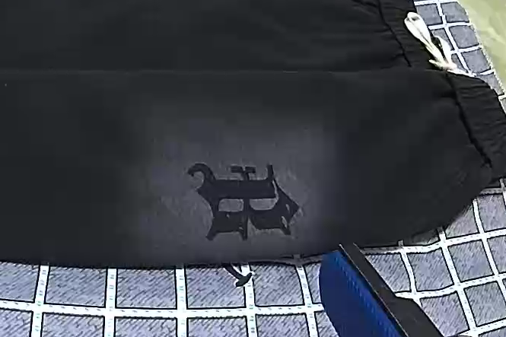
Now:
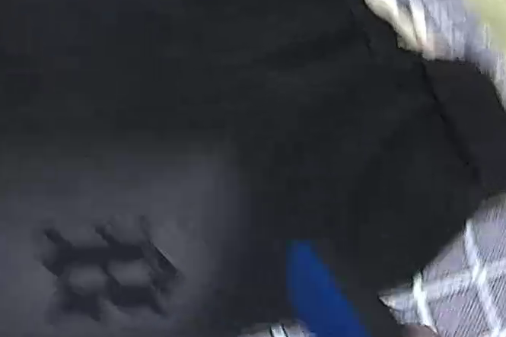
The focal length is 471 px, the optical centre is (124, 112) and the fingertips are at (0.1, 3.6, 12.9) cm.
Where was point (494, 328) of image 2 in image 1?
[494, 276]
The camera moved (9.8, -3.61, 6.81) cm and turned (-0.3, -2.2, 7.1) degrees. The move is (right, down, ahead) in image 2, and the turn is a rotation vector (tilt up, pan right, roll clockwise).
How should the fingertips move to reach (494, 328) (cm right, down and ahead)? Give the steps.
In image 1: (494, 276)
Lens distortion: too large to triangulate
Depth ≈ 17.9 cm
Right of the camera ≈ 20.6 cm
Down from the camera ≈ 12.0 cm
Offset = (right, down, depth) - fingertips = (20.6, 12.0, 17.9) - (0.1, 3.6, 12.9) = (20.5, 8.4, 5.0) cm
Would the fingertips close on that exact spot? no
